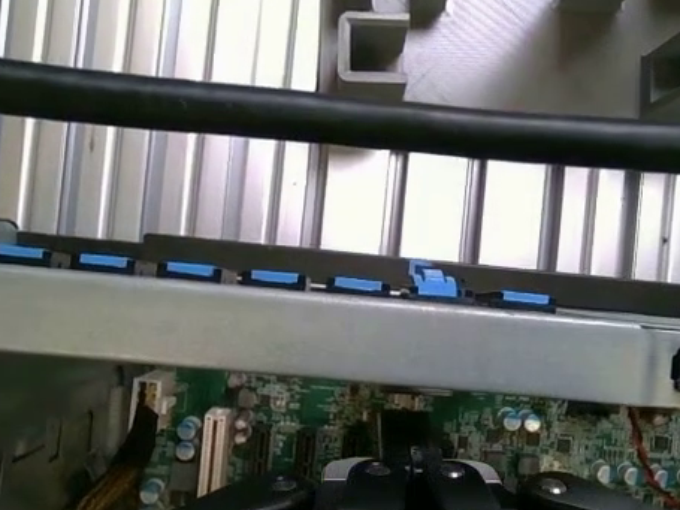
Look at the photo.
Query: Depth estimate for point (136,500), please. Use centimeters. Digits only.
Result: 26.5
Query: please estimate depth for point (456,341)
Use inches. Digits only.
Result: 4.6
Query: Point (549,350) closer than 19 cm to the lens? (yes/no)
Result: yes
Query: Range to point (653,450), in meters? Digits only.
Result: 0.265
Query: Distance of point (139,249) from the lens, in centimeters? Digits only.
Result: 28.0
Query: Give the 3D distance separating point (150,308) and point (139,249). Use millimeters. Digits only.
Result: 172
